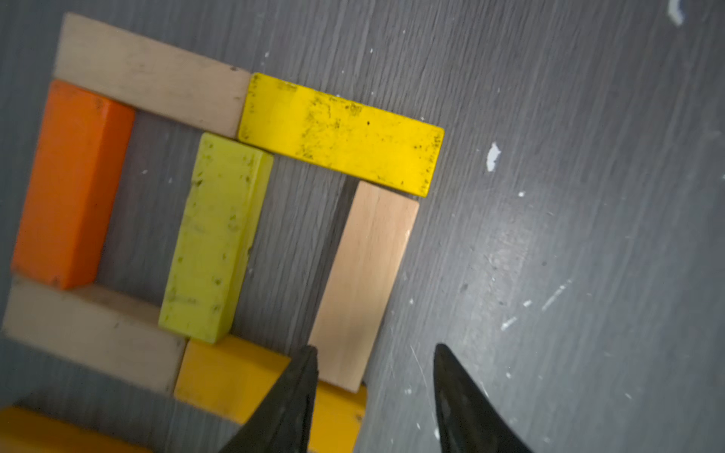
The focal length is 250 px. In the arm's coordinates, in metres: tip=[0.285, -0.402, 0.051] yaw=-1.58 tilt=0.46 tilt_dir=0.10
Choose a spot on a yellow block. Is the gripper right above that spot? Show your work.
Yellow block: at (300, 123)
Going straight down, the gripper lands at: (371, 336)
Offset right in the image ≈ -0.031 m
Offset up in the image ≈ 0.090 m
Image right, in the arm's axes = (cos(yaw), sin(yaw)) = (cos(-1.58), sin(-1.58)) = (-0.009, -1.000)
Image up, in the arm's axes = (-sin(yaw), cos(yaw)) = (1.000, -0.009)
Move = offset right × image right + offset up × image up = -0.031 × (-0.009, -1.000) + 0.090 × (1.000, -0.009) = (0.090, 0.030) m
Goal = tip + move = (0.285, -0.402) + (0.090, 0.030) = (0.375, -0.372) m
Length of the move = √(0.090² + 0.030²) = 0.095 m
Lined up (within 0.02 m)? 0.095 ≥ 0.02, so no
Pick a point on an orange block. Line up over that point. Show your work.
Orange block: at (87, 121)
Going straight down, the gripper lands at: (371, 336)
Offset right in the image ≈ -0.131 m
Offset up in the image ≈ 0.092 m
Image right, in the arm's axes = (cos(yaw), sin(yaw)) = (cos(-1.58), sin(-1.58)) = (-0.009, -1.000)
Image up, in the arm's axes = (-sin(yaw), cos(yaw)) = (1.000, -0.009)
Move = offset right × image right + offset up × image up = -0.131 × (-0.009, -1.000) + 0.092 × (1.000, -0.009) = (0.093, 0.130) m
Goal = tip + move = (0.285, -0.402) + (0.093, 0.130) = (0.378, -0.272) m
Length of the move = √(0.093² + 0.130²) = 0.160 m
Already lined up (within 0.02 m)? 0.160 ≥ 0.02, so no
